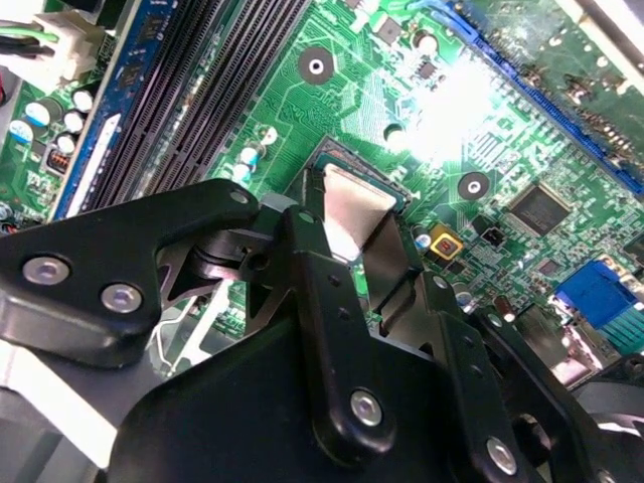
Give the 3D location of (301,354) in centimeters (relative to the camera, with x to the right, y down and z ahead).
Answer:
(-0.4, 2.2, 7.6)

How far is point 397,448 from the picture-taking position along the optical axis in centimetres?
6.8

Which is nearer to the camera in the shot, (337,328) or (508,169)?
(337,328)

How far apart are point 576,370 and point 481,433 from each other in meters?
0.12

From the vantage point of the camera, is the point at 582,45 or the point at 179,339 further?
the point at 179,339

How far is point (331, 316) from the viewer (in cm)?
7.9

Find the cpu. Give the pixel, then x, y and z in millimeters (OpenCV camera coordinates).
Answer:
(353,206), at (12, -12, 152)

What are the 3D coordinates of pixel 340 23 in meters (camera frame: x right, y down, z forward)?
(0.006, -0.069, 0.127)

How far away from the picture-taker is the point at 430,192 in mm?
157

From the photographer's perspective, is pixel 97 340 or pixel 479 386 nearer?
pixel 97 340

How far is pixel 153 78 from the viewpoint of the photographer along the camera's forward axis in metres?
0.13

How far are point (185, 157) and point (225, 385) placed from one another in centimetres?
10.4

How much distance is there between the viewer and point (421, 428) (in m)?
0.07

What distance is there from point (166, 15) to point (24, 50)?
39 millimetres

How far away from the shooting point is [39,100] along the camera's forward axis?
13.4 cm

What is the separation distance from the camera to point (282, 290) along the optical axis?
0.10 metres

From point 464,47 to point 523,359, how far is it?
0.10 meters

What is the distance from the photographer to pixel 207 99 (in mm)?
134
